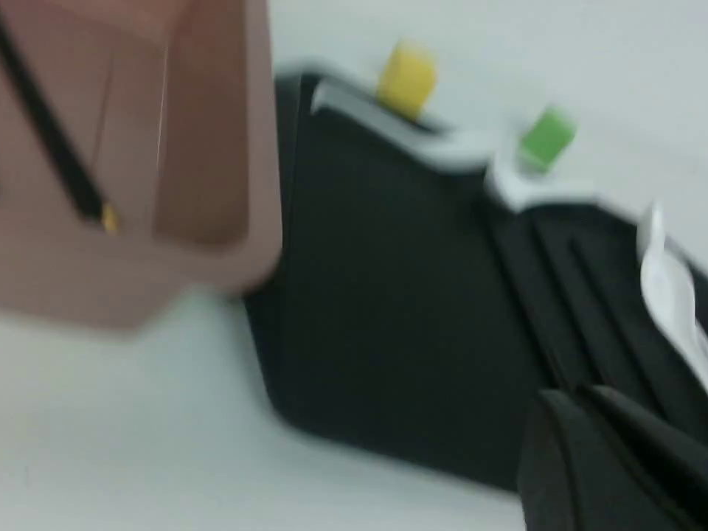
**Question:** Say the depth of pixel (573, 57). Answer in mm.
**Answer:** approximately 737 millimeters

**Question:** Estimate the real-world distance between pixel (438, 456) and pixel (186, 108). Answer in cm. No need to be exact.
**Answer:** approximately 24 centimeters

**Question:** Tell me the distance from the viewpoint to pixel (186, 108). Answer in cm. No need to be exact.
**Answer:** approximately 38 centimeters

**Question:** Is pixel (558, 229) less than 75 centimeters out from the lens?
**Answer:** yep

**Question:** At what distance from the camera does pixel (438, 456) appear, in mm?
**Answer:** approximately 345 millimeters

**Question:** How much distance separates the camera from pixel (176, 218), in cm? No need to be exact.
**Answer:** approximately 34 centimeters

